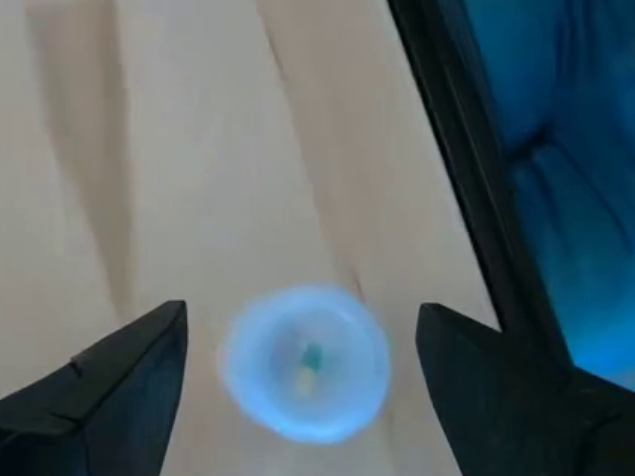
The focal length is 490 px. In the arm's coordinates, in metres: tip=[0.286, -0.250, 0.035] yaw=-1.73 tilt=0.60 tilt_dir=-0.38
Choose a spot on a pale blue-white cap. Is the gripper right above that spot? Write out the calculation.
Pale blue-white cap: at (304, 365)
Going straight down, the gripper lands at: (276, 337)
Offset right in the picture ≈ 0.009 m
Offset up in the picture ≈ -0.009 m
Picture right, in the arm's axes = (cos(yaw), sin(yaw)) = (cos(-1.73), sin(-1.73)) = (-0.159, -0.987)
Picture up, in the arm's axes = (-sin(yaw), cos(yaw)) = (0.987, -0.159)
Move = offset right · picture right + offset up · picture up = 0.009 · (-0.159, -0.987) + (-0.009) · (0.987, -0.159) = (-0.010, -0.007) m
New position = tip + move = (0.286, -0.250) + (-0.010, -0.007) = (0.276, -0.257) m
Distance to move = √((-0.010)² + (-0.007)²) = 0.012 m
Lined up (within 0.02 m)? 0.012 < 0.02, so yes
